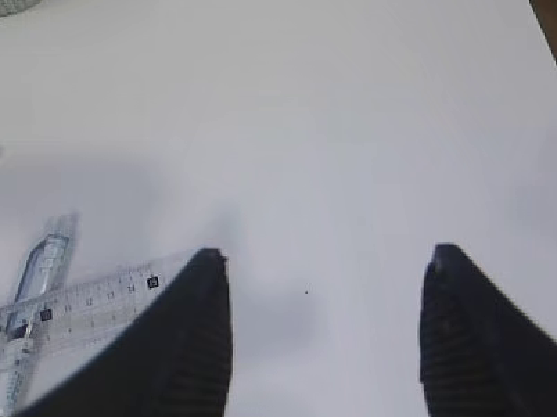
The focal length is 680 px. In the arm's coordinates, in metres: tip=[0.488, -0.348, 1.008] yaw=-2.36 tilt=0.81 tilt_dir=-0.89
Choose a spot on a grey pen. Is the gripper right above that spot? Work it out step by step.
Grey pen: pixel (47, 259)
Going straight down, the gripper lands at: (264, 348)
Gap right in the image ≈ -0.106 m
Gap up in the image ≈ 0.043 m
Image right, in the arm's axes = (cos(yaw), sin(yaw)) = (cos(-2.36), sin(-2.36)) = (-0.710, -0.704)
Image up, in the arm's axes = (-sin(yaw), cos(yaw)) = (0.704, -0.710)
Move = gap right × image right + gap up × image up = -0.106 × (-0.710, -0.704) + 0.043 × (0.704, -0.710) = (0.106, 0.044) m
New position = tip + move = (0.488, -0.348) + (0.106, 0.044) = (0.594, -0.304) m
Length of the move = √(0.106² + 0.044²) = 0.115 m
Lined up (within 0.02 m)? 0.115 ≥ 0.02, so no
